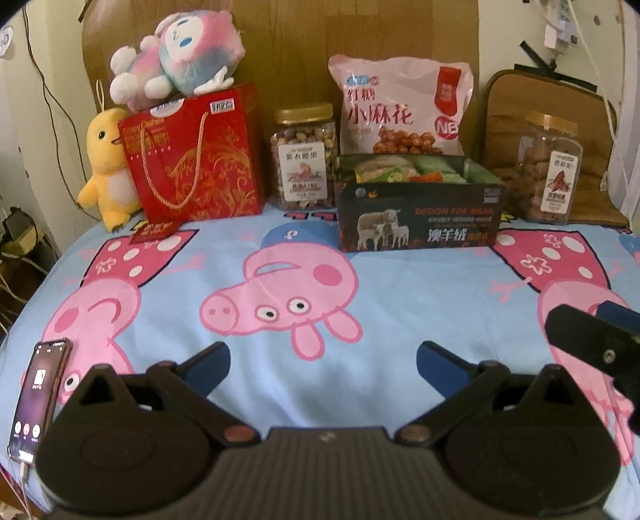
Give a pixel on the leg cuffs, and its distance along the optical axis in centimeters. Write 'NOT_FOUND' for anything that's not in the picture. NOT_FOUND
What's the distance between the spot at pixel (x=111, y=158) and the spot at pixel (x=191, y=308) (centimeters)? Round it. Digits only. 32
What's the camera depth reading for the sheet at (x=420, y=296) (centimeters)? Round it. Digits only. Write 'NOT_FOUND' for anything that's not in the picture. 28
